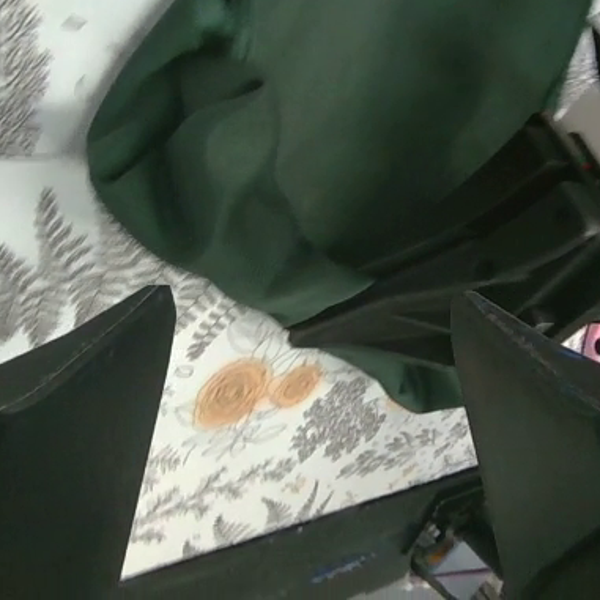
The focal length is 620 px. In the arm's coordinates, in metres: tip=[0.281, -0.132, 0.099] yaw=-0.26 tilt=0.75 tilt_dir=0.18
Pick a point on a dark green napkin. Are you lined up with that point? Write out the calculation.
Dark green napkin: at (307, 100)
Going straight down, the gripper lands at: (186, 204)
Offset right in the picture ~ 0.059 m
Offset up in the picture ~ 0.014 m
Picture right, in the arm's axes = (cos(yaw), sin(yaw)) = (cos(-0.26), sin(-0.26)) = (0.966, -0.257)
Picture up, in the arm's axes = (-sin(yaw), cos(yaw)) = (0.257, 0.966)
Move = offset right * picture right + offset up * picture up = 0.059 * (0.966, -0.257) + 0.014 * (0.257, 0.966) = (0.061, -0.002) m
Goal = tip + move = (0.281, -0.132) + (0.061, -0.002) = (0.342, -0.134) m
Length of the move = sqrt(0.061**2 + (-0.002)**2) = 0.061 m
Lined up (within 0.02 m)? 0.061 >= 0.02, so no
